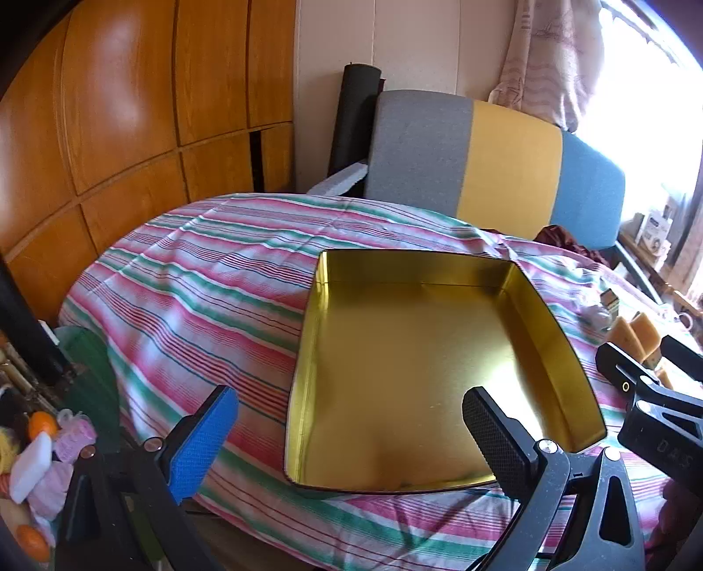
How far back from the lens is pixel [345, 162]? 105.3cm.
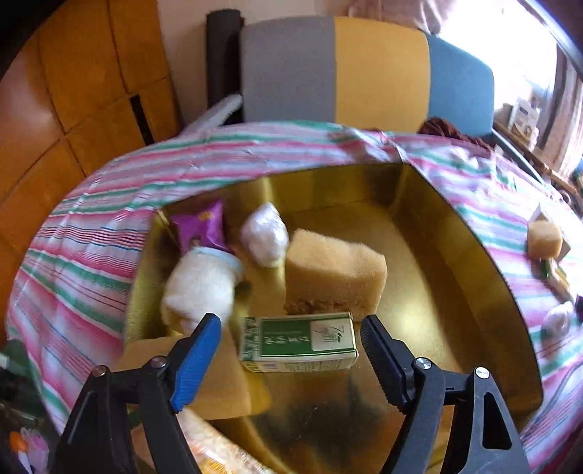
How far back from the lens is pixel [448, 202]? 17.1cm.
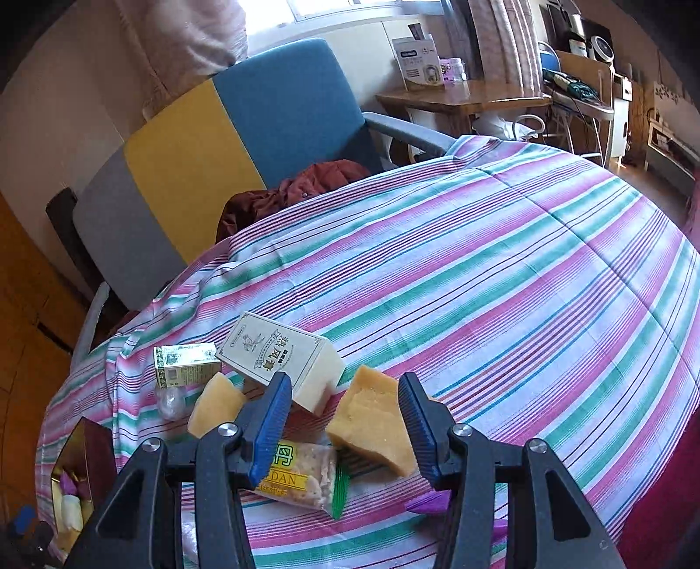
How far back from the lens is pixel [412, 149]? 108.1cm.
